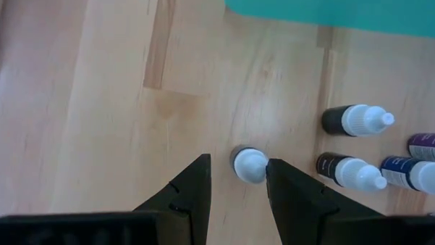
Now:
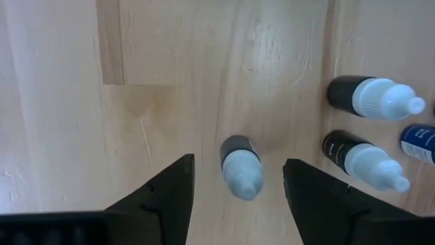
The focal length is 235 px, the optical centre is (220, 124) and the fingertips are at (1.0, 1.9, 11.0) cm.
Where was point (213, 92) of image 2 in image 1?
[231, 106]
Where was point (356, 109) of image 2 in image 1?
[345, 127]
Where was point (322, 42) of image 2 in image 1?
[319, 81]
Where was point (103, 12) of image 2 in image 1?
[157, 33]
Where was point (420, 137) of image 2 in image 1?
[396, 163]
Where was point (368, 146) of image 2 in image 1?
[353, 158]
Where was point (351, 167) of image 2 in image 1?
[340, 175]
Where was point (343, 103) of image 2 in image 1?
[334, 125]
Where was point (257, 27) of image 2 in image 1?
[270, 63]
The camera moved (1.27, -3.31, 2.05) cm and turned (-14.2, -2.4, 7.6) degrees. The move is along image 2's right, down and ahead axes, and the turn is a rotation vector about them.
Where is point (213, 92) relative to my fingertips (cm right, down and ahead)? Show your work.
In image 1: (231, 106)
Lens distortion: small
With the camera's turn undone = (231, 106) rotated by (14.2, 2.4, -7.6) degrees = (235, 43)
Disparity in y = 43 - 92 = -49 px
Pixels from centre = 43 - 124 = -81 px
Depth = (focal length * move down - pixels from centre * move ahead) / disparity = (235 * (-3.31) - (-81) * 2.05) / (-49) = (-777.85 - (-166.05)) / (-49) = -611.8 / (-49) = 12.5 cm
Right of the camera = (x - centre x) * depth / focal length = (213 - 220) * 12.5 / 235 = -0.4 cm
Down from the camera = (y - centre y) * depth / focal length = (92 - 124) * 12.5 / 235 = -1.7 cm
From the fingertips = (right, down, depth) - fingertips = (-0.4, -1.7, 12.5) - (1.0, 1.9, 11.0) = (-1.4, -3.6, 1.5) cm
Between the fingers? no
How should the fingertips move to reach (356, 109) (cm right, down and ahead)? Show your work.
In image 1: (345, 127)
Lens distortion: small
With the camera's turn undone = (345, 127) rotated by (14.2, 2.4, -7.6) degrees = (358, 49)
Disparity in y = 49 - 109 = -60 px
Pixels from centre = 49 - 124 = -75 px
Depth = (focal length * move down - pixels from centre * move ahead) / disparity = (235 * (-3.31) - (-75) * 2.05) / (-60) = (-777.85 - (-153.75)) / (-60) = -624.1 / (-60) = 10.4 cm
Right of the camera = (x - centre x) * depth / focal length = (356 - 220) * 10.4 / 235 = 6.0 cm
Down from the camera = (y - centre y) * depth / focal length = (109 - 124) * 10.4 / 235 = -0.7 cm
From the fingertips = (right, down, depth) - fingertips = (6.0, -0.7, 10.4) - (1.0, 1.9, 11.0) = (5.0, -2.6, -0.6) cm
Between the fingers? no
